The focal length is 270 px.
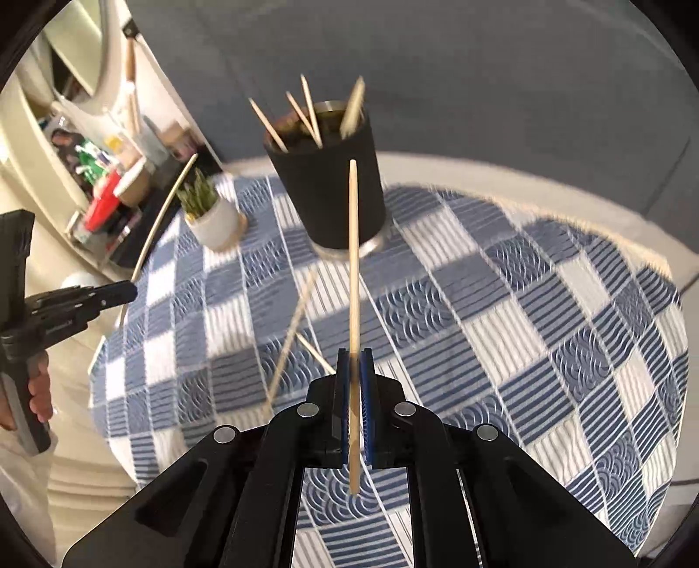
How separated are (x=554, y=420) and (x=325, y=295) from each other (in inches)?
11.46

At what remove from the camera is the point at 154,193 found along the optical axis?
455 millimetres

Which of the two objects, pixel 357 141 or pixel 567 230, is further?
pixel 567 230

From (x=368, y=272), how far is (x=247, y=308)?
158 millimetres

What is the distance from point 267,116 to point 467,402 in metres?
0.525

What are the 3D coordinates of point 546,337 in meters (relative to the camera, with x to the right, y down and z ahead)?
(0.211, 0.050, 0.227)

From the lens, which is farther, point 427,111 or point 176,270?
point 176,270

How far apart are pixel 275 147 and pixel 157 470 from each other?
17.01 inches

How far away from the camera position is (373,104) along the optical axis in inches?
12.81

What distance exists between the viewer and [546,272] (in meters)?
0.257

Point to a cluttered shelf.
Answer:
(101, 175)

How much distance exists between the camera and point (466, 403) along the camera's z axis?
0.222 metres

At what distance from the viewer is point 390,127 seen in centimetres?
35.5

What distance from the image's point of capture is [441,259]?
0.988 feet

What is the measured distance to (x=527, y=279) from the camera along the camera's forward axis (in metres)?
0.262

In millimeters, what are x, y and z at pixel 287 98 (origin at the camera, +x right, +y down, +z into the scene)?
(-101, -317, 354)

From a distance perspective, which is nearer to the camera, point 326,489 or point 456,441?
point 456,441

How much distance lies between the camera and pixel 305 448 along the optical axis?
0.228ft
